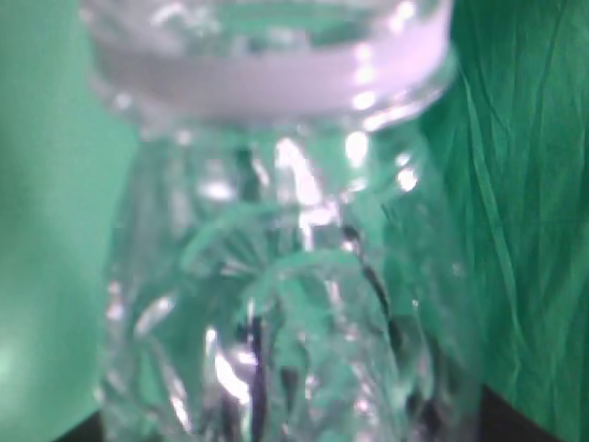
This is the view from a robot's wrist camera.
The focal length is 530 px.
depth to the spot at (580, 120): 35.6 cm
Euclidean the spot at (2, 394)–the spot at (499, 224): 32.4 cm
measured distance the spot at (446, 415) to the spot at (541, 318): 32.4 cm
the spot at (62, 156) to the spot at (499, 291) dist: 31.1 cm
